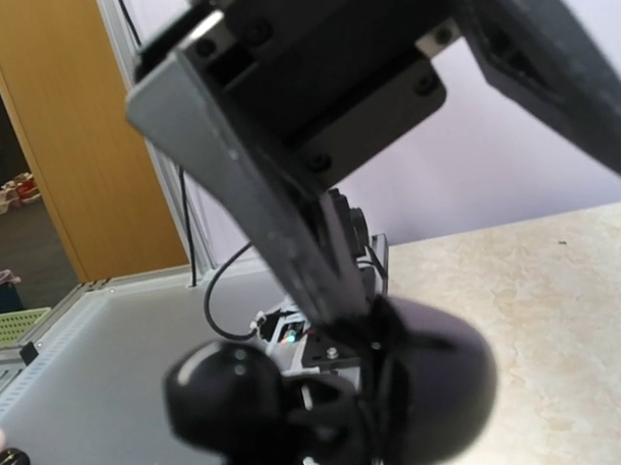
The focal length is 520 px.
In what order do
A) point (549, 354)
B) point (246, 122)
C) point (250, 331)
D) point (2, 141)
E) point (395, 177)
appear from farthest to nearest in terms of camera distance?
point (2, 141) > point (395, 177) > point (250, 331) > point (549, 354) > point (246, 122)

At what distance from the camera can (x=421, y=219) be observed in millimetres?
773

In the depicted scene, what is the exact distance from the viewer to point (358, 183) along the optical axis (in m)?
0.767

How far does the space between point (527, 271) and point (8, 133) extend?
19.806 ft

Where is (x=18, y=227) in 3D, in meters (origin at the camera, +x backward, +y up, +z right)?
(-4.906, 0.053, -2.999)

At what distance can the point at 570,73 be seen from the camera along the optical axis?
83mm

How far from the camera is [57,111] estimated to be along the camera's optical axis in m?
1.414

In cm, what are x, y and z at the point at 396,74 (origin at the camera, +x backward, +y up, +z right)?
(-14.6, 4.6, 2.5)

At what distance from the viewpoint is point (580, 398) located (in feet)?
1.239

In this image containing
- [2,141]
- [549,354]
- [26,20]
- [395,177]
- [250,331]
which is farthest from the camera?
[2,141]

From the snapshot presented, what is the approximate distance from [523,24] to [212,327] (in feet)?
1.963

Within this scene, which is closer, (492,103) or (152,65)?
(152,65)

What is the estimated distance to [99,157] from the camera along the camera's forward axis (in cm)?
145.1

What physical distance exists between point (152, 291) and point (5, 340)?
1.498 feet

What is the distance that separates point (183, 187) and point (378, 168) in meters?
0.290

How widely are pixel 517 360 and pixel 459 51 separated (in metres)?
0.425

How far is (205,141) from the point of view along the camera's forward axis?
0.361 feet

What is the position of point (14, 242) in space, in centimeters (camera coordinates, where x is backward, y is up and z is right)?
(-461.8, -9.8, -287.0)

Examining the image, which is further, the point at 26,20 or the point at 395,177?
the point at 26,20

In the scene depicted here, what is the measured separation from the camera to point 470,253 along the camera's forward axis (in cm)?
65.7

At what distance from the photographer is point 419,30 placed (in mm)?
146

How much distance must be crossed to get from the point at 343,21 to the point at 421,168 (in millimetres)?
627

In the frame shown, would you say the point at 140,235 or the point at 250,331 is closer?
the point at 250,331
